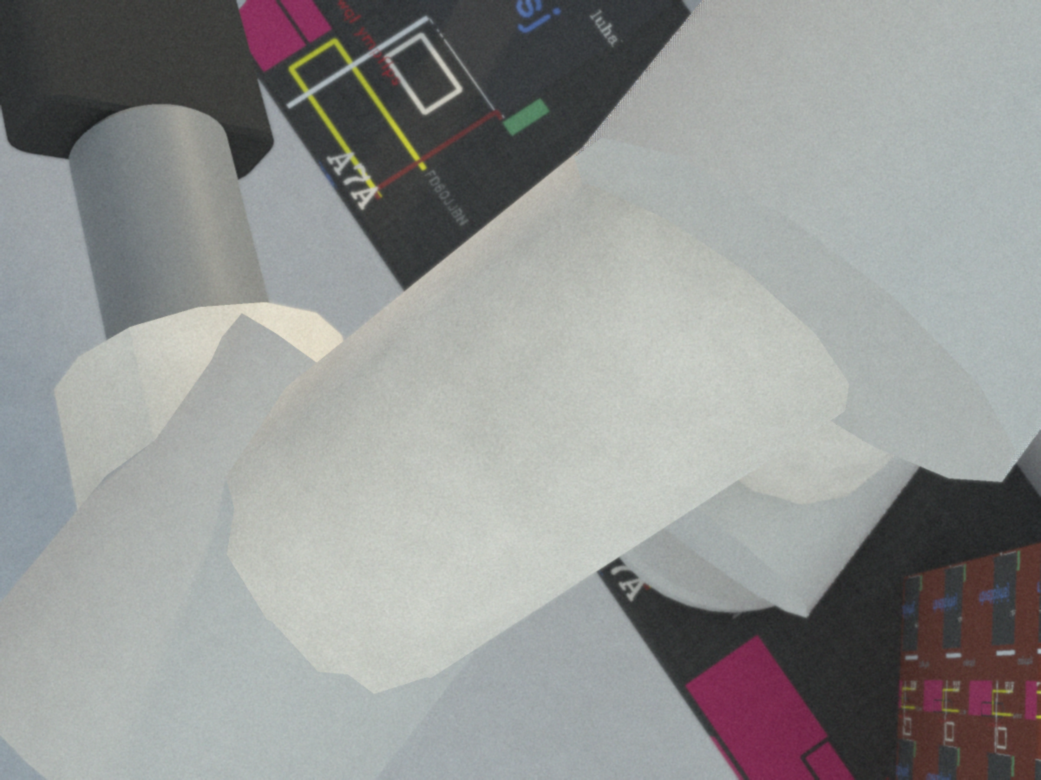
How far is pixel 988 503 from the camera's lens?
2.764 ft

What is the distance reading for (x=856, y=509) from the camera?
633 millimetres

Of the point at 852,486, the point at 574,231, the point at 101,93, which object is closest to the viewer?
the point at 574,231

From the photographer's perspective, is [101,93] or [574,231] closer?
[574,231]

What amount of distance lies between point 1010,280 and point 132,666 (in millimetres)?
221

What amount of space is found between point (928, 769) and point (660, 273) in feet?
1.596

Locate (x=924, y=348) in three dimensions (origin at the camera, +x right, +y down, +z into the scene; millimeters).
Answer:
(71, -7, 298)

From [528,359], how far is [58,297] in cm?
133.6

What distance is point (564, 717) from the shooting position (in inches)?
61.06

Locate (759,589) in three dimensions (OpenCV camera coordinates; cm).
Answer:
(9.6, 8.1, 68.2)

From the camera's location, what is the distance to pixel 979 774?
0.676 metres

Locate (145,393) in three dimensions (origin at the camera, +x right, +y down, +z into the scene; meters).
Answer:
(-0.096, 0.001, 0.433)

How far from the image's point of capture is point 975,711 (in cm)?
68.9

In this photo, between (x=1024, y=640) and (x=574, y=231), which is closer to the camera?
(x=574, y=231)

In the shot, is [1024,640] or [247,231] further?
[1024,640]

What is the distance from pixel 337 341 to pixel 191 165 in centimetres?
6.7

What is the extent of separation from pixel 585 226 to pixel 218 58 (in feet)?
0.706

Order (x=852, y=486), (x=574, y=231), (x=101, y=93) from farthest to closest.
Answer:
(x=852, y=486) > (x=101, y=93) > (x=574, y=231)

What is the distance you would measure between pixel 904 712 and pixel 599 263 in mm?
528

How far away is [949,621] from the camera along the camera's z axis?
2.433 ft

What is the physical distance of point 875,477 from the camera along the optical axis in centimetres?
63.3

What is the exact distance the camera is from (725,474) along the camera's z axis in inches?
14.64

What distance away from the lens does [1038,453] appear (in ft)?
2.659
